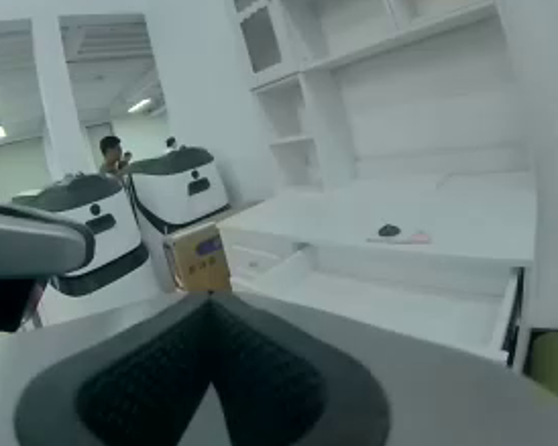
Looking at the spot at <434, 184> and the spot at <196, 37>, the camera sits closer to the spot at <434, 184>.
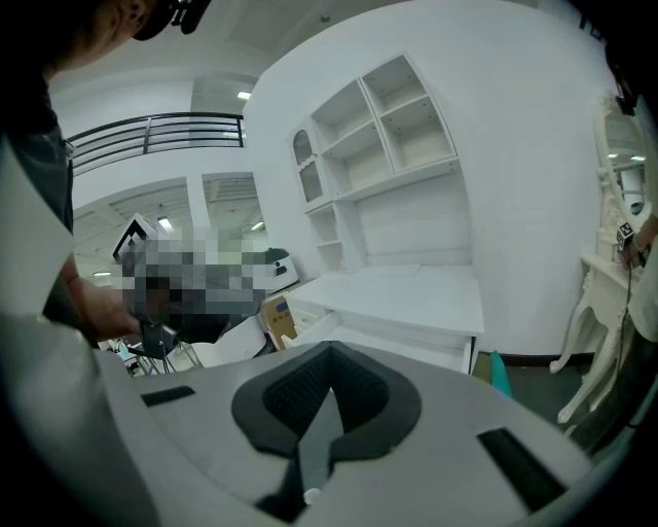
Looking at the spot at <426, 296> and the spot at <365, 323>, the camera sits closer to the spot at <426, 296>.
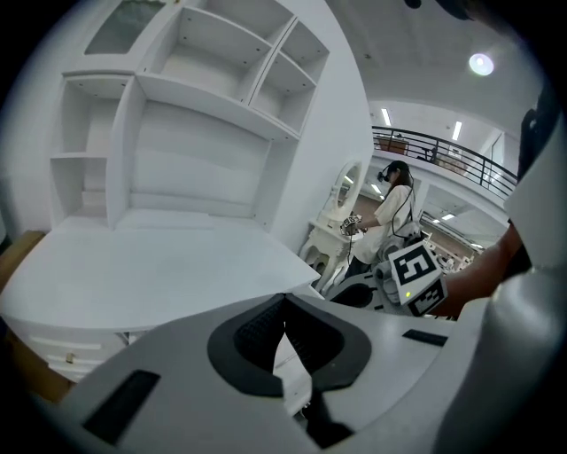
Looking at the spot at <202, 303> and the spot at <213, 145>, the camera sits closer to the spot at <202, 303>.
